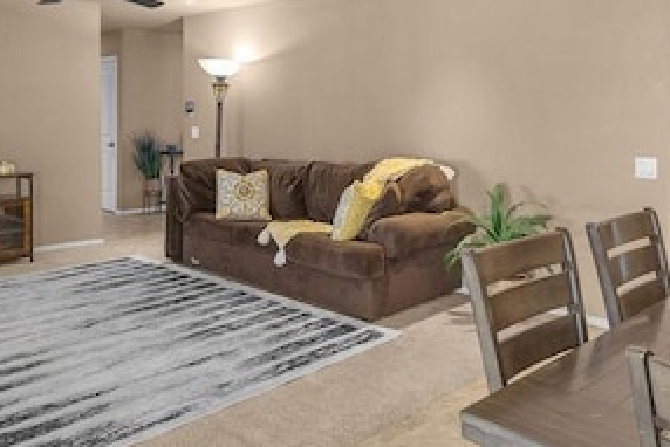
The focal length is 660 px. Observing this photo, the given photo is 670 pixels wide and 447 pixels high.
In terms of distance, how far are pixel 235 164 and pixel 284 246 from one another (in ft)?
4.85

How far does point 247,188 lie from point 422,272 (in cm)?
177

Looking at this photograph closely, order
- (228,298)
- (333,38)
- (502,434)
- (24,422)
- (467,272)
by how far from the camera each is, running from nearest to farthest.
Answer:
(502,434) → (467,272) → (24,422) → (228,298) → (333,38)

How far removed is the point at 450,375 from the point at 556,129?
1920mm

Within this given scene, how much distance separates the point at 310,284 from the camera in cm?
483

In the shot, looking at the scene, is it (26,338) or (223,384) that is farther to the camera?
(26,338)

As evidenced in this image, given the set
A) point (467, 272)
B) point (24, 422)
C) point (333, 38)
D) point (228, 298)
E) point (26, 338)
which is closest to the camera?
point (467, 272)

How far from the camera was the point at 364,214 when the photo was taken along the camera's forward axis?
185 inches

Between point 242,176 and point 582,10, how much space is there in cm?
307

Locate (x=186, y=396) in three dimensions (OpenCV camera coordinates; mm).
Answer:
(-703, 793, 3308)

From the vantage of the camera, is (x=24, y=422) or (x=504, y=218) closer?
(x=24, y=422)

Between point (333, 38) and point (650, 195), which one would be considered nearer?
point (650, 195)

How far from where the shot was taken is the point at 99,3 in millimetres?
6398

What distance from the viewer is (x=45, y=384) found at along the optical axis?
3.43 metres

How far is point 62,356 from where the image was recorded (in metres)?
3.79

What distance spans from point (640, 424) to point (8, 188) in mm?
6526

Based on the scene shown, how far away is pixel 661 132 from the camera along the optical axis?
403cm

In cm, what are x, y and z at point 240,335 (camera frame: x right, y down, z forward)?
(-57, 65, 416)

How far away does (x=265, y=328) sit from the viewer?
4298mm

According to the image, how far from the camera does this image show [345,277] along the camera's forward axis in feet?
14.9

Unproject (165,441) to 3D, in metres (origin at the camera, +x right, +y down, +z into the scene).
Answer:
(-0.70, 0.87, 2.91)

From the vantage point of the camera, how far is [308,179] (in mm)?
5765

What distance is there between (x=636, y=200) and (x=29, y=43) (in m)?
5.50
